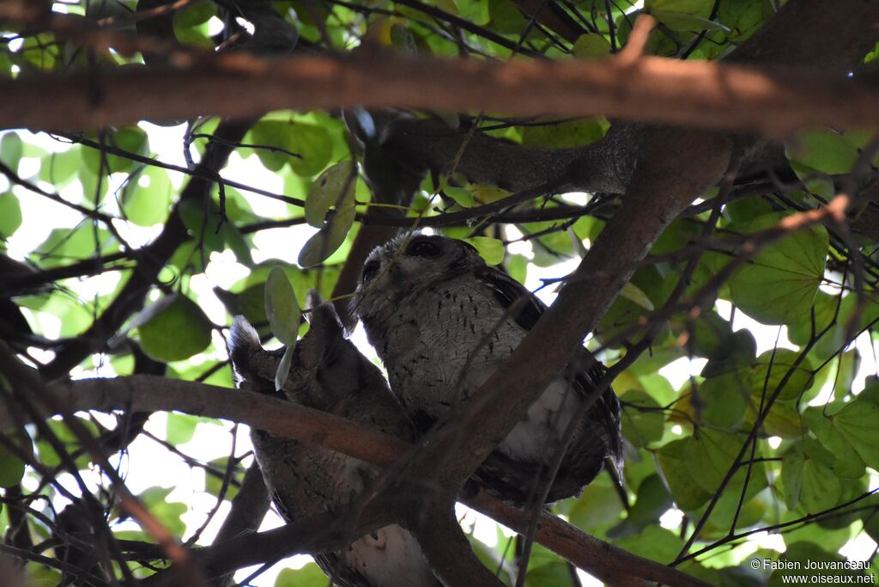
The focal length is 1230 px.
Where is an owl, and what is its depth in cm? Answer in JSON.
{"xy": [465, 347], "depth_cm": 72.8}
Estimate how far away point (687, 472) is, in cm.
74.6
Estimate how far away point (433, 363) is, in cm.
73.8
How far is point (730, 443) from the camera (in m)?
0.73
